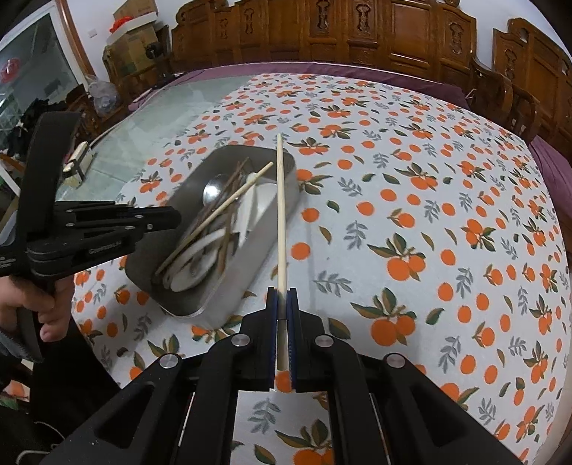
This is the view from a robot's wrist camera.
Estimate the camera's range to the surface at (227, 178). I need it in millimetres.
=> 290 mm
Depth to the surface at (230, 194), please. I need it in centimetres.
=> 27.1 cm
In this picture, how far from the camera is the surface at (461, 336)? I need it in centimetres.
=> 16.1 cm
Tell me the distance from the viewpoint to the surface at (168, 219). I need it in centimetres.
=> 19.5 cm
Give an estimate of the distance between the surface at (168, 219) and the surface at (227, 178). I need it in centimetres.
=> 11.7 cm
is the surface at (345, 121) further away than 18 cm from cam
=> yep
